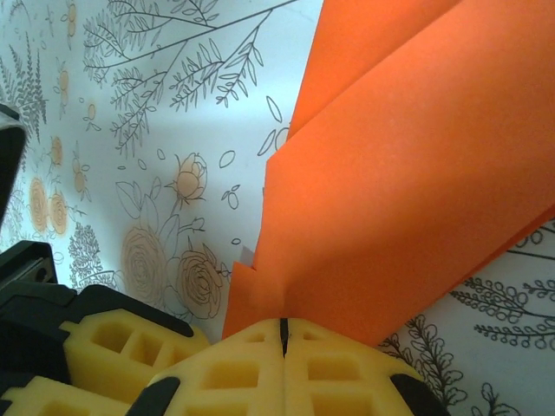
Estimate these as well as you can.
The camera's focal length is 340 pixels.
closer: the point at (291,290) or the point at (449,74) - the point at (449,74)
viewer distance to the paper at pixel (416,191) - 67 mm
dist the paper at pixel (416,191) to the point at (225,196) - 66 mm
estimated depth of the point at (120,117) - 157 mm
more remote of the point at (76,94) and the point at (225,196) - the point at (76,94)
